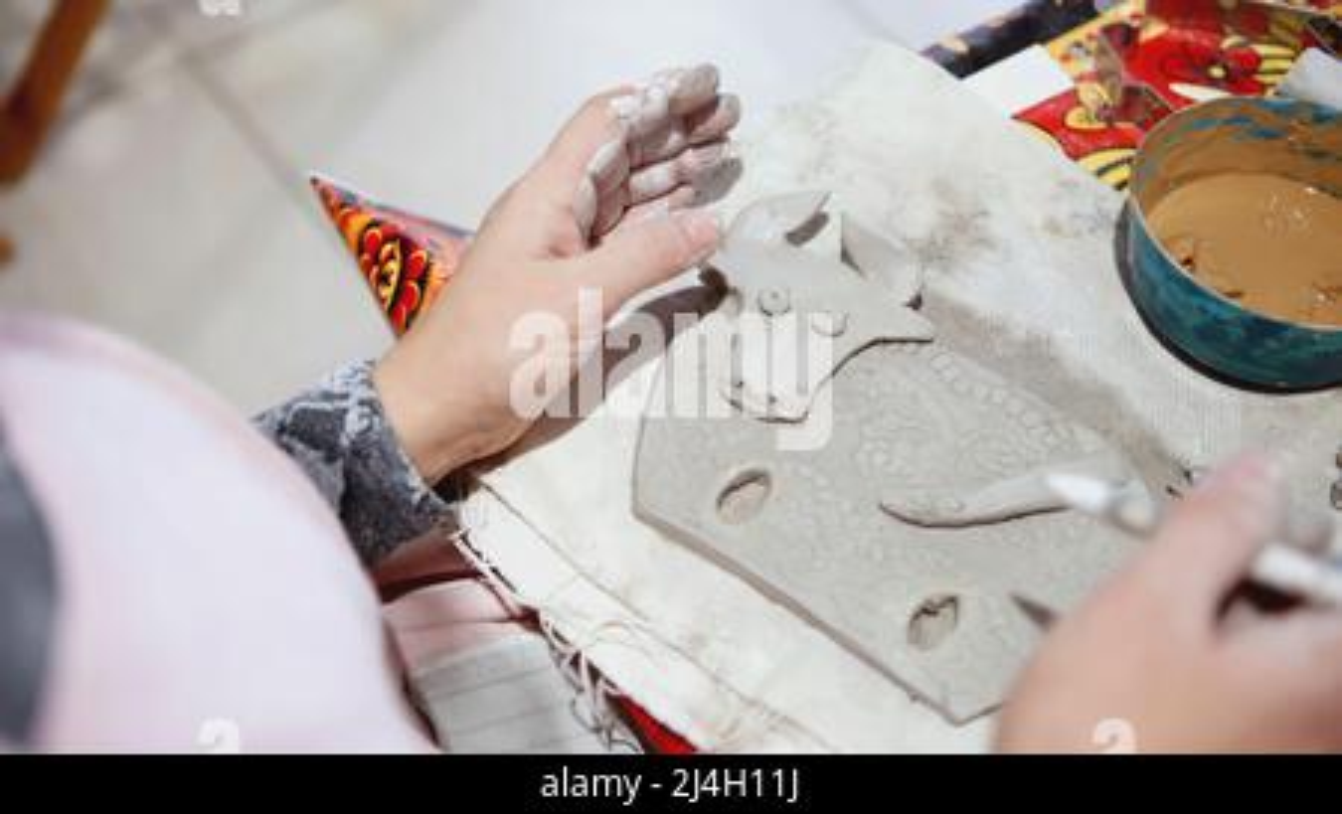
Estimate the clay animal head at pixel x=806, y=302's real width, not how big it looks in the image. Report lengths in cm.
9.5
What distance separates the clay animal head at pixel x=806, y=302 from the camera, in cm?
78.5
